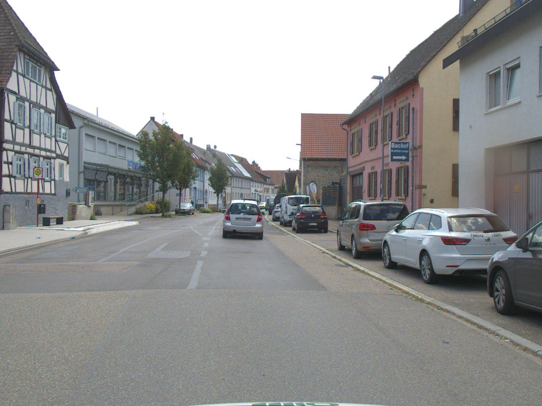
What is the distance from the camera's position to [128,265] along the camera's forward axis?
1322cm

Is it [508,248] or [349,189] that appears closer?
[508,248]

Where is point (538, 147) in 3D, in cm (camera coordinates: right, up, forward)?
(837, 167, 1722)

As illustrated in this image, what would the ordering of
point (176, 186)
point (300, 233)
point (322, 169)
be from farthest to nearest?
point (322, 169) > point (176, 186) > point (300, 233)

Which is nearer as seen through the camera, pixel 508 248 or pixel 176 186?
pixel 508 248

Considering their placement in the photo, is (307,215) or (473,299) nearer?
(473,299)

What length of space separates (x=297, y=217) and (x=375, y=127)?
9104 millimetres

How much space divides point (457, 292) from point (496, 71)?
12710 mm

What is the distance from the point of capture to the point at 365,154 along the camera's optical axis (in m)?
37.2

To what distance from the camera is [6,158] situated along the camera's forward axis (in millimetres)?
26672

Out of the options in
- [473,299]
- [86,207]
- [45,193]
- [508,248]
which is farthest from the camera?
[86,207]

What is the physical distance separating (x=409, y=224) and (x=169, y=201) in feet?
182

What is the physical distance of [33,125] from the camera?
29751 millimetres

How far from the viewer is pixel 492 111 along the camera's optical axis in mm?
19373

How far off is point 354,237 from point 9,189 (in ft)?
62.3

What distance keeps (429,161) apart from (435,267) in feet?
56.6

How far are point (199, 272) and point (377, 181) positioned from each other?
949 inches

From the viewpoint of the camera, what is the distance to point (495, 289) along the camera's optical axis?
8.35 meters

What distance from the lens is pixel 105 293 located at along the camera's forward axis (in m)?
8.81

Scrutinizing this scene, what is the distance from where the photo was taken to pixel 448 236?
34.1 feet

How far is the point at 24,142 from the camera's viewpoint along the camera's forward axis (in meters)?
28.7

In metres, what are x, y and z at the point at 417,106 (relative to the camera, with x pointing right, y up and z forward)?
(7.33, 4.62, 27.42)

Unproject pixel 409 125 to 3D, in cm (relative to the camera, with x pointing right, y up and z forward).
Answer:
(717, 383, 2841)
